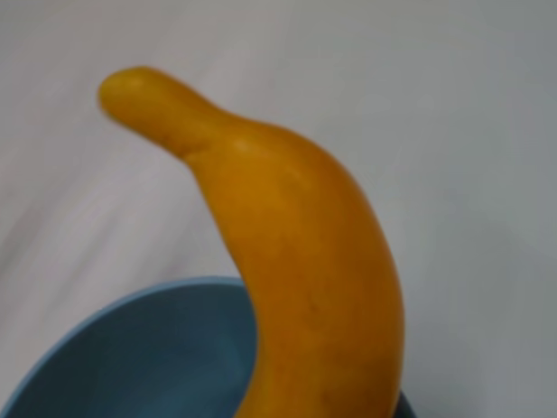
the camera and the spot at (417, 13) more than 30 in apart? Nope.
So how far away from us is the spot at (533, 328) in this picture in inches? Tell me briefly. Approximately 9 in.
Does the gap between the lens and the spot at (64, 9) exceed 14 in? Yep.
20 in: is the spot at (478, 67) farther than that from the camera? Nope.
How far is the spot at (428, 63) from me, looking through this camera in inches? Tell me briefly. About 13 in from the camera.
Depth estimate for the spot at (548, 81), please. In inches, please. Tell me briefly. It's roughly 12 in from the lens.
the depth at the spot at (447, 162) in inches? Tell me briefly. It's roughly 12 in from the lens.
Distance of the spot at (417, 13) relative to the spot at (548, 81) in inches? Tell me briefly. Close to 4 in.
